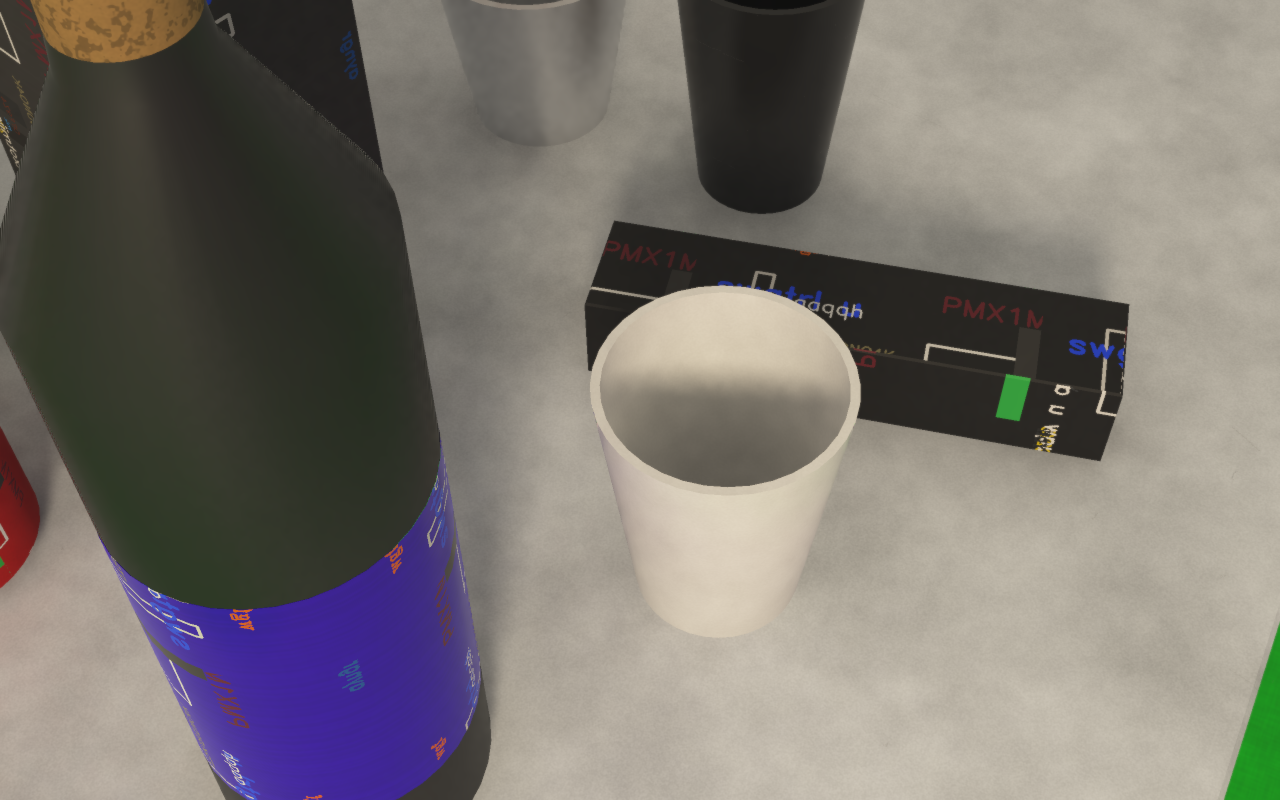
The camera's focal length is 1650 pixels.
Q1. Work out how far the surface at [702, 61] is from the camera's viewpoint. In millimeters, please.
A1. 628

Q2. What's the z-distance of the box at pixel [906, 335] from the camera? In millimeters, please.
A2. 591

Q3. Between the surface at [215, 662] and the cup at pixel [722, 425], which is nearer the lens?
A3. surface at [215, 662]

Q4. dist the surface at [971, 503] to the box at pixel [906, 335]? In millimeters, please.
A4. 65

